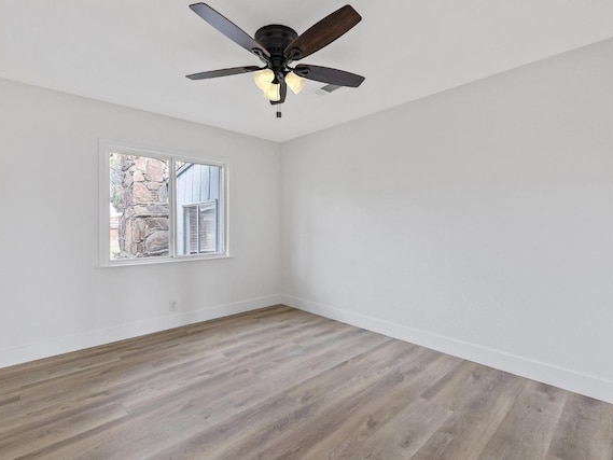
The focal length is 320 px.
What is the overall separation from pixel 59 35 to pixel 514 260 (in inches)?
152

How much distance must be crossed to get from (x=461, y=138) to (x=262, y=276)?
314 centimetres

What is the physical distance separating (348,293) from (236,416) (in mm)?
2220

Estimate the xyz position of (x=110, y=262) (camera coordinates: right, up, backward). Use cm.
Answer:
(-211, -35, -336)

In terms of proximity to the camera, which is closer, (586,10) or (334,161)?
(586,10)

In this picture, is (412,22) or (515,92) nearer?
(412,22)

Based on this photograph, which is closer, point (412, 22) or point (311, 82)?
point (412, 22)

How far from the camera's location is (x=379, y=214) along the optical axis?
3.72 meters

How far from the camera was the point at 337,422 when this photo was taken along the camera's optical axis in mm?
2076

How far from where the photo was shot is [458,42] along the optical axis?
2.31m

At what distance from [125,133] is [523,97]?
152 inches

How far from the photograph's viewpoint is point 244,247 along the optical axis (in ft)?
14.9

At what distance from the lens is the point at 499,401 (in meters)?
2.34

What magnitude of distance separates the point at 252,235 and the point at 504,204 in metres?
3.13

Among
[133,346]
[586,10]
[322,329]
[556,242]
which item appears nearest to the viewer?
[586,10]

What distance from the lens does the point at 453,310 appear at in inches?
123

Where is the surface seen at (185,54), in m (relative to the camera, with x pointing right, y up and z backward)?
(-0.93, 1.35, -2.42)

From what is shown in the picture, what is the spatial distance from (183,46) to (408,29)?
5.25 feet

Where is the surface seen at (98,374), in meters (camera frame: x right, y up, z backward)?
(-1.77, -1.23, -2.65)

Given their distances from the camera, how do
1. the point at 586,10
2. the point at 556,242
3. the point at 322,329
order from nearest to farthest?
the point at 586,10, the point at 556,242, the point at 322,329

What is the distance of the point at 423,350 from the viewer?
10.6 feet

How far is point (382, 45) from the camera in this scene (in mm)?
2346

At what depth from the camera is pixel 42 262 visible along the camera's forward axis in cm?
294
